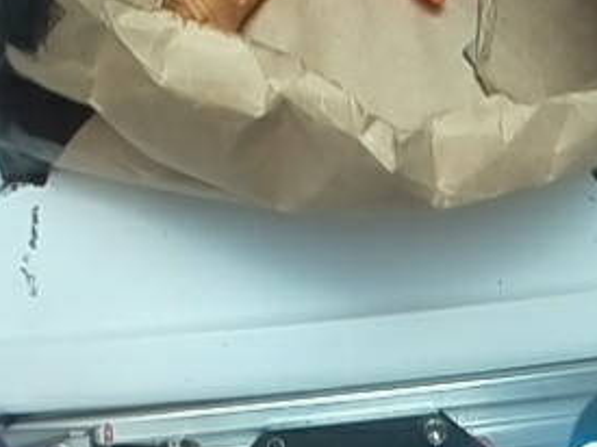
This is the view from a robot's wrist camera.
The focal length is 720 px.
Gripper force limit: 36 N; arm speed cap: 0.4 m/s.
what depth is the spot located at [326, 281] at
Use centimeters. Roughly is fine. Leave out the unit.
29
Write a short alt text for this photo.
A crumpled brown paper bag with its top open, on a white surface behind a metal rail.
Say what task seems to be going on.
The robot seems to be reaching for or placing items at an open paper bag.
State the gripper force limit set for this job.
The gripper force limit is 36 N.
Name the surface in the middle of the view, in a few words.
A plain white surface
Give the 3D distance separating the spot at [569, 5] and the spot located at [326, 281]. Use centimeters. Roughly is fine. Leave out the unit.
15
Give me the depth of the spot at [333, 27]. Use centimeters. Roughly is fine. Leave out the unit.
29
